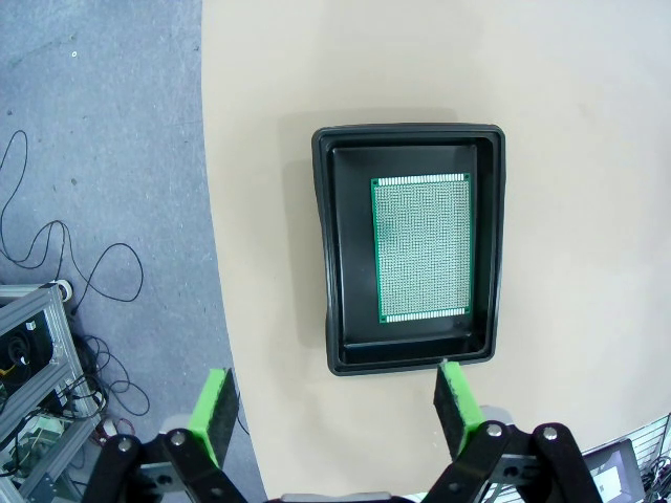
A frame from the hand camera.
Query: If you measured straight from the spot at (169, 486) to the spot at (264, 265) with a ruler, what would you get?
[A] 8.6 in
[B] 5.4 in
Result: A
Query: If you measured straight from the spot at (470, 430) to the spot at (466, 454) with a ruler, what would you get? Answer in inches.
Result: 0.6 in
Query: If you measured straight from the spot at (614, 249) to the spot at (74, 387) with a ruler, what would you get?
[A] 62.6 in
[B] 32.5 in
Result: A
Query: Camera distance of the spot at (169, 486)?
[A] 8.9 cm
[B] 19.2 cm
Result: A
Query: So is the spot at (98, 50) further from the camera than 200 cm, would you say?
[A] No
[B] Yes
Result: A
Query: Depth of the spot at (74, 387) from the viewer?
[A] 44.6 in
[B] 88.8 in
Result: A
